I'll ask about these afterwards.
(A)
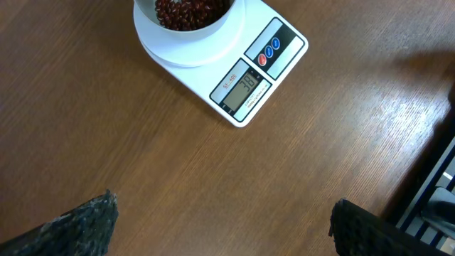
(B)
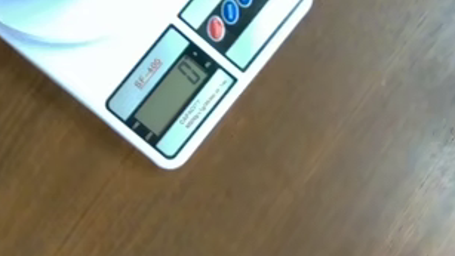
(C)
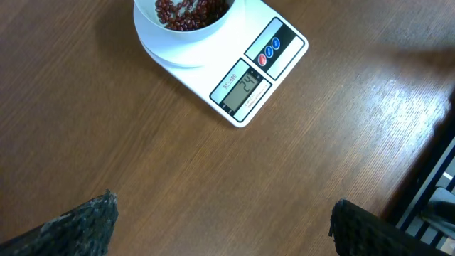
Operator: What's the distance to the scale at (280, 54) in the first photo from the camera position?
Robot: It's 0.309m away.
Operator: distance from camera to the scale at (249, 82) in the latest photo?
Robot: It's 0.306m away.
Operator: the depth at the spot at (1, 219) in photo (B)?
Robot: I'd estimate 0.293m.
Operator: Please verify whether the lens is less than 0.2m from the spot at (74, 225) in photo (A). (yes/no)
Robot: Yes
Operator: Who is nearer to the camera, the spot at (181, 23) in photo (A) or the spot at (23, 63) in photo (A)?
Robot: The spot at (181, 23) in photo (A), it seems.
